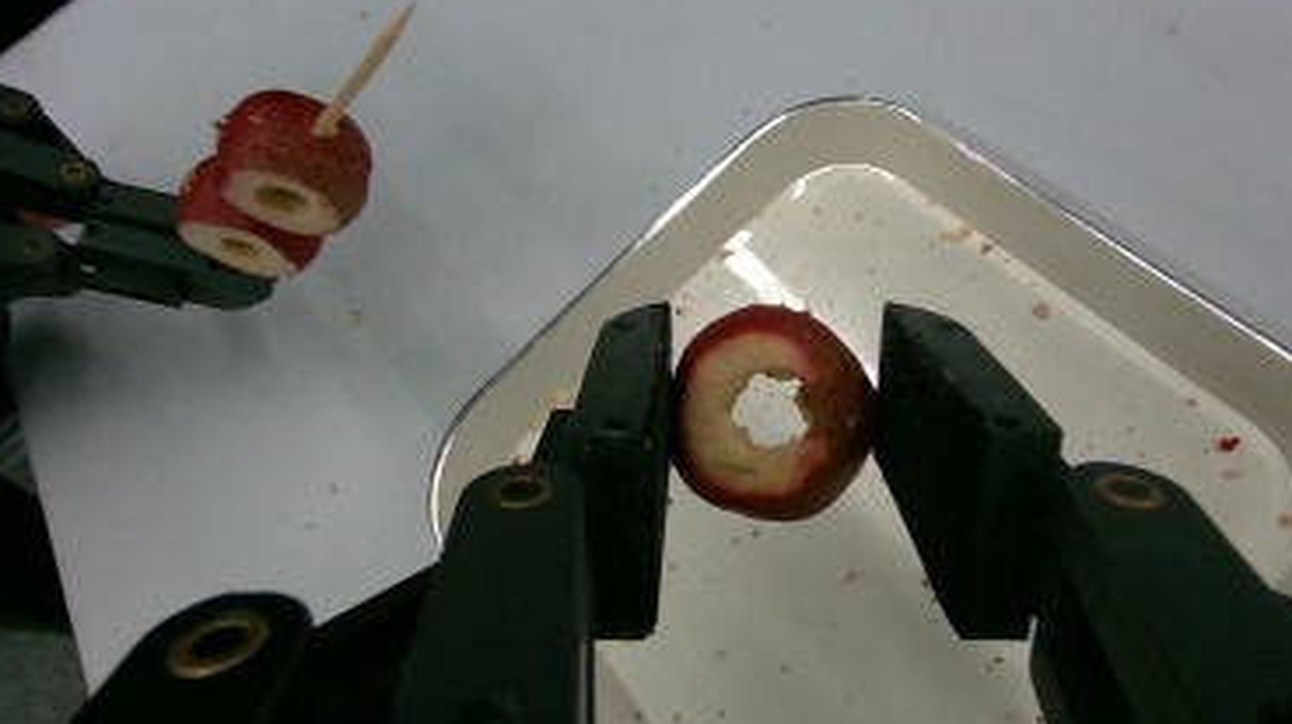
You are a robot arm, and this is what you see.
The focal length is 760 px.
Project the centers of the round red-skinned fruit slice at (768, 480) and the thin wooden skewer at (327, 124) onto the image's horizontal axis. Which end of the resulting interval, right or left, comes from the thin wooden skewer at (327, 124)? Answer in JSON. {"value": "left"}
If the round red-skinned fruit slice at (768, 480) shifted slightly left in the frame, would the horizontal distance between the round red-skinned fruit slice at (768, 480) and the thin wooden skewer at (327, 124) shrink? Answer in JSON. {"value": "yes"}
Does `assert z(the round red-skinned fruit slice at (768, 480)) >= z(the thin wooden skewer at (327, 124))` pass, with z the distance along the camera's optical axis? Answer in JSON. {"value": "no"}
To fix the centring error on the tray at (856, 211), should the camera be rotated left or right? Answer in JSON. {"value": "right"}
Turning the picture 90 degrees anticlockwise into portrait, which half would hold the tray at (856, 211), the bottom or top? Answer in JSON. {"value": "top"}
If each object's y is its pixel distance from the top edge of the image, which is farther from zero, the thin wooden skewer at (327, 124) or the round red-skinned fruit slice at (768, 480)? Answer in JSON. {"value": "the round red-skinned fruit slice"}
